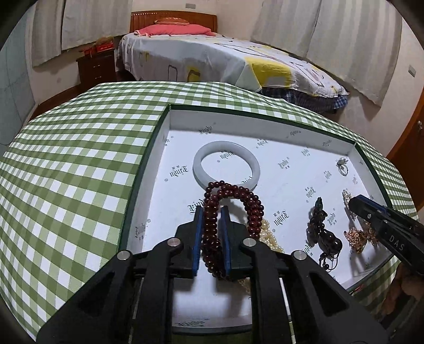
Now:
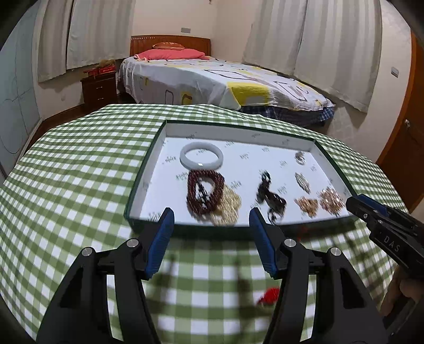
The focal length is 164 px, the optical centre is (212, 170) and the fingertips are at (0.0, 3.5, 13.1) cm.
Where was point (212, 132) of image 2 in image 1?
[236, 125]
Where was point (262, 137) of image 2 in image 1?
[302, 136]
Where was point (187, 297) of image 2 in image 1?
out of view
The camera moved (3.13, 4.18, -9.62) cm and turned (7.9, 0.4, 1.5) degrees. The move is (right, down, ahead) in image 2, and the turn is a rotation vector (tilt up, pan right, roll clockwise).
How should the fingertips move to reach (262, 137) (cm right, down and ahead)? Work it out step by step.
In image 1: (302, 136)
Lens distortion: too large to triangulate
Depth ≈ 31.8 cm
Right of the camera ≈ 10.3 cm
Down from the camera ≈ -6.7 cm
Offset = (right, down, depth) - fingertips = (10.3, -6.7, 31.8) - (0.0, 3.5, 13.1) = (10.3, -10.2, 18.7) cm
Would closing now pinch that exact spot? no
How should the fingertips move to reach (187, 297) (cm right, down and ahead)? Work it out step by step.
In image 1: out of view, so can't triangulate
Depth ≈ 11.4 cm
Right of the camera ≈ -2.3 cm
Down from the camera ≈ 11.4 cm
Offset = (right, down, depth) - fingertips = (-2.3, 11.4, 11.4) - (0.0, 3.5, 13.1) = (-2.3, 7.9, -1.7) cm
Would closing now pinch that exact spot? no
